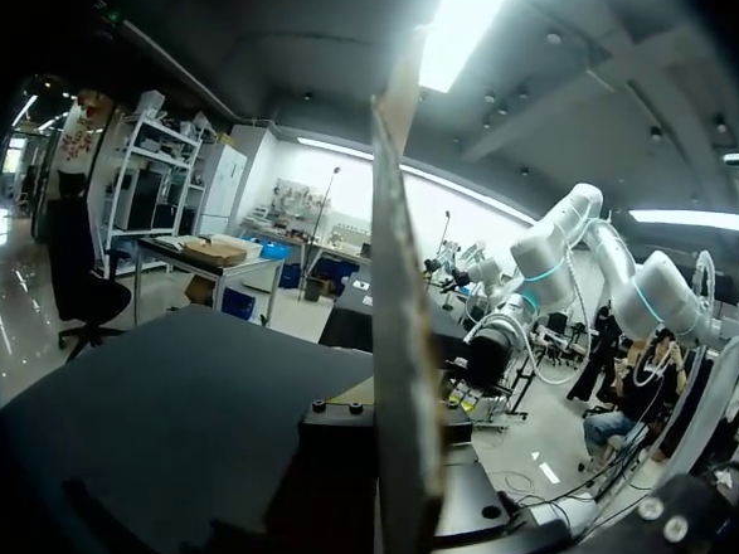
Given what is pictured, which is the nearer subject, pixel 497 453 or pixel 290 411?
pixel 290 411

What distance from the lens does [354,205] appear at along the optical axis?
15.514 feet

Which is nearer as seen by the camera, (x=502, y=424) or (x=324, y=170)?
(x=502, y=424)

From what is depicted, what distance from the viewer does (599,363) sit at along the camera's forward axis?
206.8 centimetres

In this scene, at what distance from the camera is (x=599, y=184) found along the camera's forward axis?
298.4 centimetres

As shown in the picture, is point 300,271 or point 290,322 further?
point 300,271

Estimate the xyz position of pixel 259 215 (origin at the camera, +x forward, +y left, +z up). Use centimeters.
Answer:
(437.9, 196.8, 109.8)

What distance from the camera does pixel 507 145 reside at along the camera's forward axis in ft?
11.388

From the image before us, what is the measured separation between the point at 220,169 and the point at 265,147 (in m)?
1.175

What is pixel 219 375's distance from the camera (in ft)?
1.426

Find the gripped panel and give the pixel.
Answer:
(398, 351)

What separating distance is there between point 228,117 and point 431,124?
11.190ft

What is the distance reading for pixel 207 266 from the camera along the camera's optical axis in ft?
3.954

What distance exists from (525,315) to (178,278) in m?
3.521

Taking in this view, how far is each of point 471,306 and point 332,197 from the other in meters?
3.092

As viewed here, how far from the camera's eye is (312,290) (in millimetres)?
3768

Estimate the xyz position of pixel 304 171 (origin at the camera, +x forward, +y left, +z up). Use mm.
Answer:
(4580, 1238, 1965)

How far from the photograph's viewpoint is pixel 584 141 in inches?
89.15
